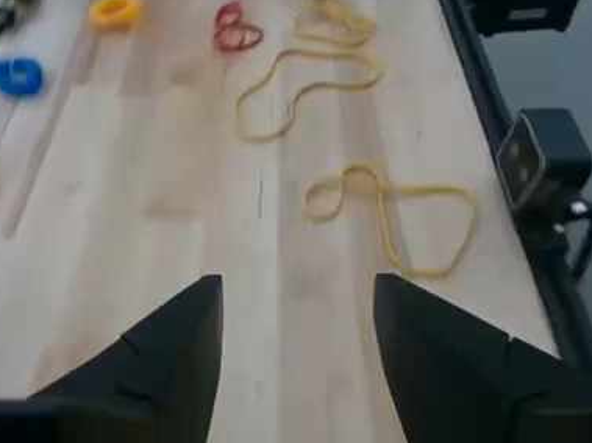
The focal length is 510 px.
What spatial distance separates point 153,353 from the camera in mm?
68

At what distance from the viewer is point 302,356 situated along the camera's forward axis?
10.68 inches

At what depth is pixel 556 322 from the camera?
10.85 inches

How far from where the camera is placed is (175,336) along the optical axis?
0.074m

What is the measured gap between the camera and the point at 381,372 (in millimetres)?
265

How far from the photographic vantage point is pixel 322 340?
27.6 centimetres

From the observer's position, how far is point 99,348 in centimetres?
27.7

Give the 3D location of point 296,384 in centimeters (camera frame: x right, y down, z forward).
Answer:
(-0.1, 8.3, 26.3)

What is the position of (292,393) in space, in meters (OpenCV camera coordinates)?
(-0.002, 0.087, 0.260)

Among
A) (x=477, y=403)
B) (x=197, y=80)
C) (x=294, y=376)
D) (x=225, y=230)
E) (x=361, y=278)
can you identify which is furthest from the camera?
(x=197, y=80)

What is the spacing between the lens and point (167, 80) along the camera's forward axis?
1.343ft

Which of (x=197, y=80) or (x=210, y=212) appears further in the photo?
(x=197, y=80)

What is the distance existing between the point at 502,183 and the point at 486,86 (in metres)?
0.097

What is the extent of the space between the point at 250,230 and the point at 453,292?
12.4 cm

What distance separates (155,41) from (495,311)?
0.354m

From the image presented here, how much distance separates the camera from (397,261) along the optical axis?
302mm

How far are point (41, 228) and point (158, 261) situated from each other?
9.0cm

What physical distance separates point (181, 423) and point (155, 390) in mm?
12

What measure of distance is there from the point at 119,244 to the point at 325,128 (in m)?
0.165

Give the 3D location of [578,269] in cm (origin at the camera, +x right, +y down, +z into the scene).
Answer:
(15.5, 2.6, 29.1)

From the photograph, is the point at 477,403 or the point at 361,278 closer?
the point at 477,403

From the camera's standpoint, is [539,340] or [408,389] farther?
[539,340]

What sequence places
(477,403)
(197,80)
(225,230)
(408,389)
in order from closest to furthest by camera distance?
(477,403) → (408,389) → (225,230) → (197,80)
